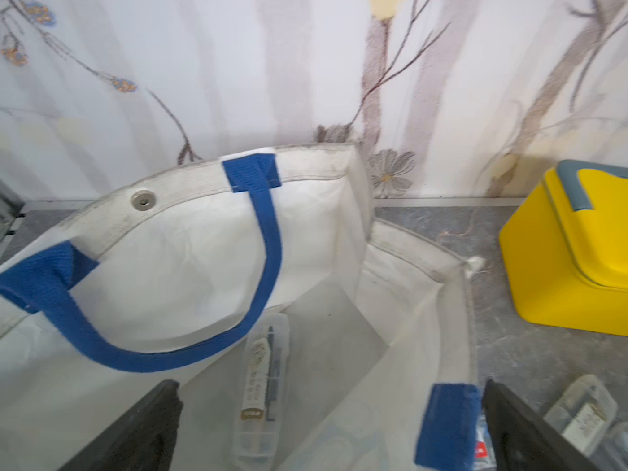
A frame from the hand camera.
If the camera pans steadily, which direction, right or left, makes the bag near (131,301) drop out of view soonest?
right
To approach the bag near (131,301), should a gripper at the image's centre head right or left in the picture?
left
